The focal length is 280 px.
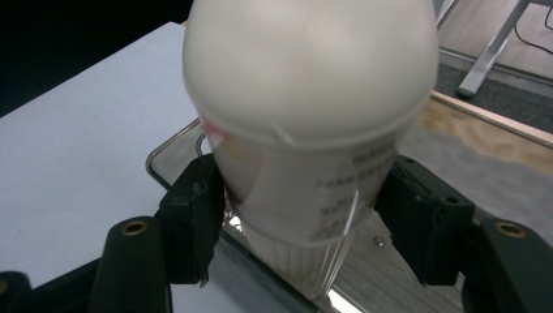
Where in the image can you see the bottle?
[307,131]

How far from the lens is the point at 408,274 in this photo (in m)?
0.190

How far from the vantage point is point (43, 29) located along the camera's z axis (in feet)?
3.039

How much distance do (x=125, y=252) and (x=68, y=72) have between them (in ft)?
4.245

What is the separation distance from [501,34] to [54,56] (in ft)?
5.979

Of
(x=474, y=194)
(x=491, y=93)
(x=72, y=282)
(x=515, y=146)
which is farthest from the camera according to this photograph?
(x=491, y=93)

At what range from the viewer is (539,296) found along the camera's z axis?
1.94 inches

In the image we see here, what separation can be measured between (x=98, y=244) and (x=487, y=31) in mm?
1900

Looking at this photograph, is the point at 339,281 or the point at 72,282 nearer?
the point at 72,282

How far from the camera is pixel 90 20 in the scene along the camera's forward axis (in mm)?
1036

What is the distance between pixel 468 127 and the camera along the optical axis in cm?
18.4

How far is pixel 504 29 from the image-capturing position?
4.082 feet

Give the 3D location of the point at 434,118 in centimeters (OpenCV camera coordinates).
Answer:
(11.0, -2.6, 19.4)

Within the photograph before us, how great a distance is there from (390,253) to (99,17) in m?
1.285

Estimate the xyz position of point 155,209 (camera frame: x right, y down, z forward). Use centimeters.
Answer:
(-9.8, 4.3, 23.0)

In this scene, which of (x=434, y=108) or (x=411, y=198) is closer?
(x=411, y=198)

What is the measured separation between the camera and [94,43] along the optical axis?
1.090 meters

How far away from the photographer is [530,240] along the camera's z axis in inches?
2.45
